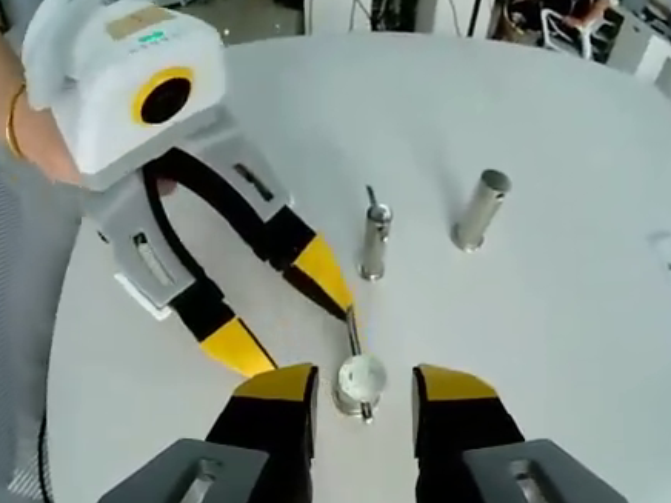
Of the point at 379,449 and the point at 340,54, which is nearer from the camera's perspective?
the point at 379,449

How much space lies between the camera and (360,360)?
0.126 metres

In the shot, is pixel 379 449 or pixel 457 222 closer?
pixel 379 449

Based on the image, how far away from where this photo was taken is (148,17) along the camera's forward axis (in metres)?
0.074

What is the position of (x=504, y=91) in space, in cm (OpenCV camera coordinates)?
(22.1, -20.6, 34.9)

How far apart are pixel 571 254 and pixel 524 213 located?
5.6 centimetres

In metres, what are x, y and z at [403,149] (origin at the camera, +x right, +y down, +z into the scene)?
(0.062, -0.092, 0.282)

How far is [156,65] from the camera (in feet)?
0.253

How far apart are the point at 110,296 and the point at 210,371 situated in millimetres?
107

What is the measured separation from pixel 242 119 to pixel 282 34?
2297 millimetres

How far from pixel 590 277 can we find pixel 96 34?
13.12 inches

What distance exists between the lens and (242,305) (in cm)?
20.7

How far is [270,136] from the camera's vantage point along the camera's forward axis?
0.296 meters

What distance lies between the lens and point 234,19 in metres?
2.320

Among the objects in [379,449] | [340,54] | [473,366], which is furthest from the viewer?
[340,54]

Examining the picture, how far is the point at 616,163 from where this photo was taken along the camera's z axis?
0.281 metres

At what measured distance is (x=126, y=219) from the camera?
0.119 metres

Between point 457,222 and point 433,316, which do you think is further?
point 457,222

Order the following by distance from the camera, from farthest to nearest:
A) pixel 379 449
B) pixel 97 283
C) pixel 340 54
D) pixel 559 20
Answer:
pixel 559 20, pixel 340 54, pixel 97 283, pixel 379 449

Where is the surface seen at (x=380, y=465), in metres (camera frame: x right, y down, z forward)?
(0.024, 0.122, 0.154)

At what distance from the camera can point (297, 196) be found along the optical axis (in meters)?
0.255

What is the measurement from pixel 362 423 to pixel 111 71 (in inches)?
7.77

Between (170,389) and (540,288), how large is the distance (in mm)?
265
